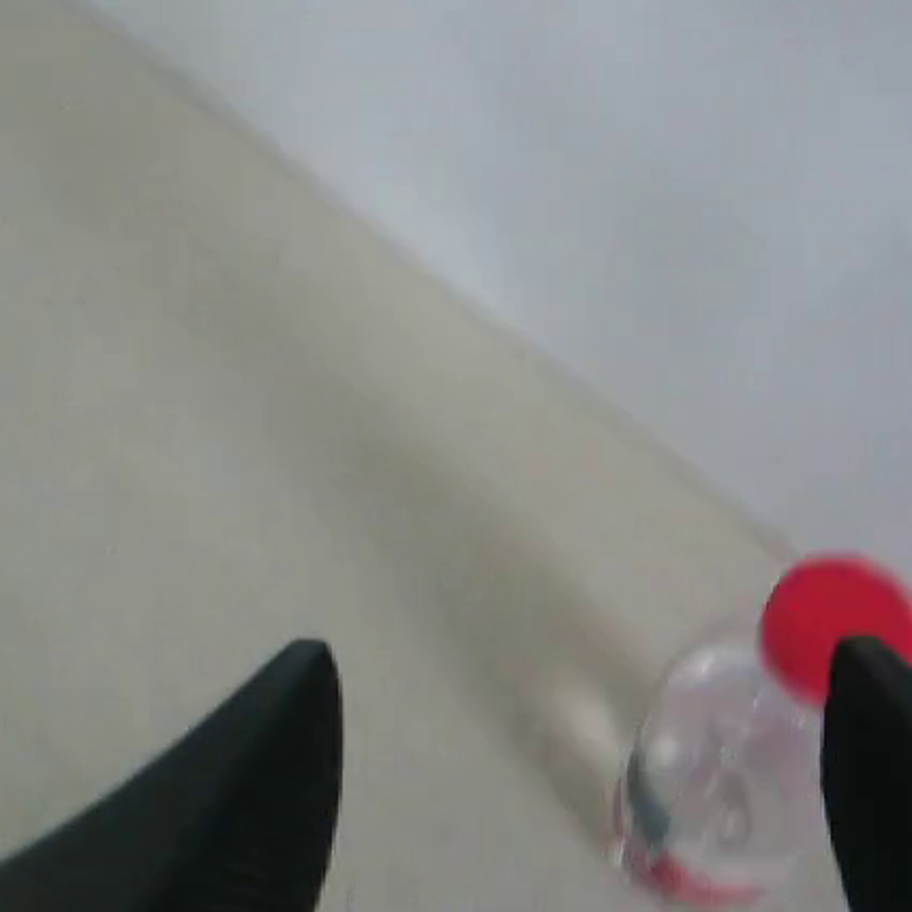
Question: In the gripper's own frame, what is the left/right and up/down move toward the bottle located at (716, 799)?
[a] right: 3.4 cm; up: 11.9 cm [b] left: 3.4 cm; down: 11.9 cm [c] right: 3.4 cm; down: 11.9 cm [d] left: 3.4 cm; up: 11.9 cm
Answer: [c] right: 3.4 cm; down: 11.9 cm

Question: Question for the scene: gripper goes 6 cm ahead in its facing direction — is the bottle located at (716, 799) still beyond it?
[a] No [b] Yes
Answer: [b] Yes

